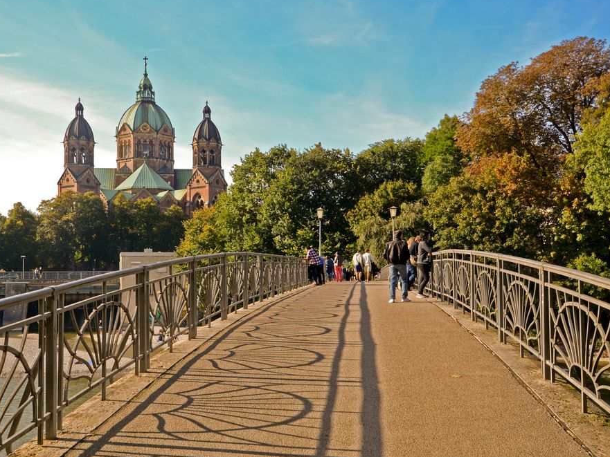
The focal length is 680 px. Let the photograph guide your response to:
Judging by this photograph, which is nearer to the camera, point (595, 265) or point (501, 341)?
point (501, 341)

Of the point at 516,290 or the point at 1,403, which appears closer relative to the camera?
the point at 1,403

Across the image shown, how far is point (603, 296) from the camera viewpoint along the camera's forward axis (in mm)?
26243

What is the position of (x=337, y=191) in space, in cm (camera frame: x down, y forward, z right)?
(-302, 5542, 267)

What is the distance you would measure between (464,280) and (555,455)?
315 inches

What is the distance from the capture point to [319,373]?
6.69 meters

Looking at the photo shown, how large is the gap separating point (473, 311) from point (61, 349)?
754 centimetres

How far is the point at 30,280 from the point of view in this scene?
2615 inches

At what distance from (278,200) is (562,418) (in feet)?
163

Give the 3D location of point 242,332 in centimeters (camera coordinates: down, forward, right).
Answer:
(149, 973, -89)

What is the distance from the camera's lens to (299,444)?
4.49 meters

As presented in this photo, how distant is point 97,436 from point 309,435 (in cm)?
148

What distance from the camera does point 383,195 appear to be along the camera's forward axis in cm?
4943

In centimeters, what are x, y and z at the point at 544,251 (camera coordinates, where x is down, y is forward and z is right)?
(107, 3223, 1132)

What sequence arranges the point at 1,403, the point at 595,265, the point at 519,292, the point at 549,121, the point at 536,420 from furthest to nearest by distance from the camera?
the point at 549,121 → the point at 595,265 → the point at 519,292 → the point at 536,420 → the point at 1,403

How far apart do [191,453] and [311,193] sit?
5043 cm

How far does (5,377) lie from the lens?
4587 mm

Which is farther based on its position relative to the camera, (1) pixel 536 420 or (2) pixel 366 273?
(2) pixel 366 273

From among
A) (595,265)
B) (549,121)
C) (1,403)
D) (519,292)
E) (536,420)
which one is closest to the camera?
(1,403)

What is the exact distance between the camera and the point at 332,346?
8323mm

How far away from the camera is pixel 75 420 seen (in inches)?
203

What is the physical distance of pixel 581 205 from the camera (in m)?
31.5

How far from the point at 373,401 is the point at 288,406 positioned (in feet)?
2.38
